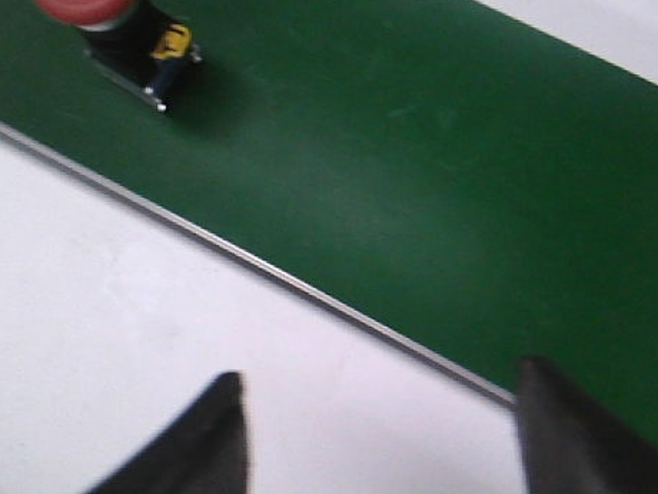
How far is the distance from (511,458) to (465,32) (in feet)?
0.653

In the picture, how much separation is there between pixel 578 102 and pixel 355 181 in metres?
0.102

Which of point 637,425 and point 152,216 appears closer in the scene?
point 637,425

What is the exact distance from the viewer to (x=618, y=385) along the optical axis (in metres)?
0.272

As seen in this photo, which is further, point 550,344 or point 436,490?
point 436,490

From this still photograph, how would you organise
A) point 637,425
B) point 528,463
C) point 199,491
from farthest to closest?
point 637,425 → point 528,463 → point 199,491

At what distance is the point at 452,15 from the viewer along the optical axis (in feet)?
1.006

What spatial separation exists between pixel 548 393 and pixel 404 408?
25.2 centimetres

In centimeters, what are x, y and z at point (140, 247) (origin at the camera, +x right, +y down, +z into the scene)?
(-9.5, 0.0, 36.7)

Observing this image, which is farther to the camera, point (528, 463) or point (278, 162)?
point (278, 162)

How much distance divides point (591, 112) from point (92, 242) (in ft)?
0.821

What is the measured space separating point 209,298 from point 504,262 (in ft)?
0.502

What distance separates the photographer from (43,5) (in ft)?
0.795

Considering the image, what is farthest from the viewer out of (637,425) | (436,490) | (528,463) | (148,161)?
(436,490)

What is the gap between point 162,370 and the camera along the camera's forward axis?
1.162ft

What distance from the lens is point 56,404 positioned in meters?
0.353

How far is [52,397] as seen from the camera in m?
0.354

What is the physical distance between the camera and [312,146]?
0.299 meters

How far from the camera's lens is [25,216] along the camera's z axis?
37.4cm

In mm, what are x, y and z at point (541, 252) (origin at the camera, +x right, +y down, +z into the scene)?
(87, 2, 284)

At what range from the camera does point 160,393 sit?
0.352 metres

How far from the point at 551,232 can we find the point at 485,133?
50 mm

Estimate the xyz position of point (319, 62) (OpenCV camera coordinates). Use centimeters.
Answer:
(-0.4, -8.1, 30.7)
